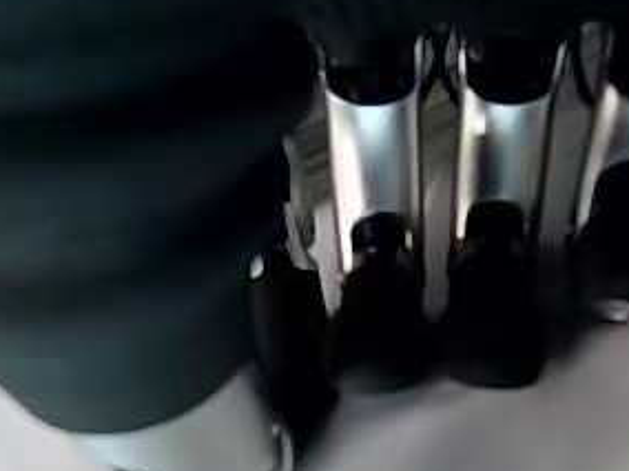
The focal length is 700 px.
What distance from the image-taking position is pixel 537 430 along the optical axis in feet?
0.398

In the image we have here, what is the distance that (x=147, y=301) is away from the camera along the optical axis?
85 millimetres

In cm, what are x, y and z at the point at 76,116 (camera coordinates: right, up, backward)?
(-2.0, 1.0, -6.7)

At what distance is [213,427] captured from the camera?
10.8 centimetres

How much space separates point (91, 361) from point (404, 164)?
54 mm

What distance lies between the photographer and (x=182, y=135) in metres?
0.072

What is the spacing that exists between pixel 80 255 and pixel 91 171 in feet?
0.042

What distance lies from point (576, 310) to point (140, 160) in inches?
3.51

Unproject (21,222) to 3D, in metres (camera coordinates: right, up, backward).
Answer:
(-0.028, 0.001, -0.073)

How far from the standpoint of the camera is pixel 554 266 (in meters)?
0.127

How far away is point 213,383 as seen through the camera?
0.102 metres

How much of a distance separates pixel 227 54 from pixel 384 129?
4.3 centimetres

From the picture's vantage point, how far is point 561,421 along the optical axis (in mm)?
119

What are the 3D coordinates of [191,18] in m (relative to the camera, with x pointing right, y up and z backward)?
(-0.010, 0.018, -0.064)

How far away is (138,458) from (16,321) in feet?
0.113

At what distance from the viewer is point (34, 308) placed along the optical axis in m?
0.083

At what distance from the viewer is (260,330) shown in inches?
4.69
